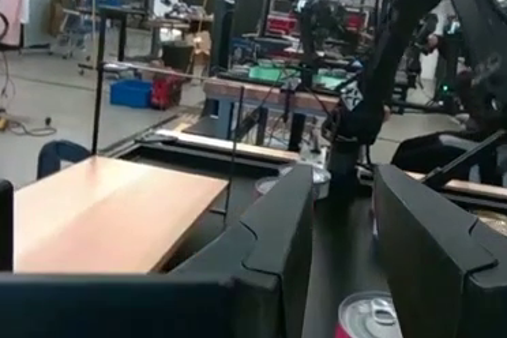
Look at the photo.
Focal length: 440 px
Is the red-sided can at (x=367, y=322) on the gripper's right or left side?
right

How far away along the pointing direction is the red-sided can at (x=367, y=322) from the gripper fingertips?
~9 in

